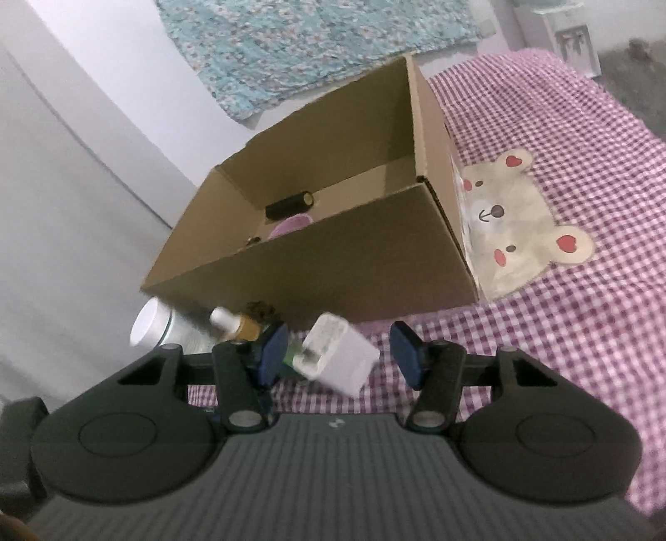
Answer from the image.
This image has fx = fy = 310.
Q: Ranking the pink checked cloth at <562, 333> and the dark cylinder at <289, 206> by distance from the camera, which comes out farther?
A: The dark cylinder
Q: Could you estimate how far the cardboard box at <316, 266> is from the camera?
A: Roughly 18.5 centimeters
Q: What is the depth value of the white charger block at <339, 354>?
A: Roughly 18.6 centimeters
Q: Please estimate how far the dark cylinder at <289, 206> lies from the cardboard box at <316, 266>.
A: Roughly 23.6 centimeters
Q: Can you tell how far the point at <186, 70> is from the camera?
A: Roughly 116.3 centimeters
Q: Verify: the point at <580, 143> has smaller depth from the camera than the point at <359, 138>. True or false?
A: True
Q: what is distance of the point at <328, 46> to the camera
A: Roughly 113.4 centimeters
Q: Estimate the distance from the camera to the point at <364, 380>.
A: Roughly 20.8 centimeters
